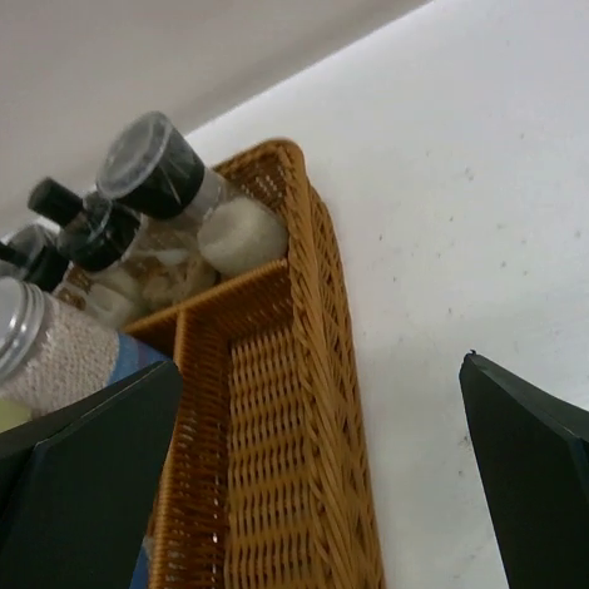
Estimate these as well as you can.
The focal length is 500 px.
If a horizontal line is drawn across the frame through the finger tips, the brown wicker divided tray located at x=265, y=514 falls below it.
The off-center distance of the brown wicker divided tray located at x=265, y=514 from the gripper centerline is 36 mm left.
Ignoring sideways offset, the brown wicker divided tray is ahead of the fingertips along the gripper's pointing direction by 11 mm.
